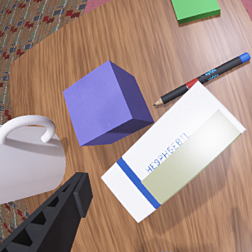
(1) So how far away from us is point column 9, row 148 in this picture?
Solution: It's 18.5 centimetres away.
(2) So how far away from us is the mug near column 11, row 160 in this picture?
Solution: It's 18.2 centimetres away.
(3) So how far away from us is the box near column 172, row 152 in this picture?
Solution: It's 10.7 centimetres away.
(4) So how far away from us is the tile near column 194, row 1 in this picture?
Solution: It's 18.3 centimetres away.
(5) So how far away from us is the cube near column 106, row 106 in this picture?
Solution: It's 16.8 centimetres away.
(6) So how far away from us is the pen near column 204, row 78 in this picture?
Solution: It's 17.9 centimetres away.
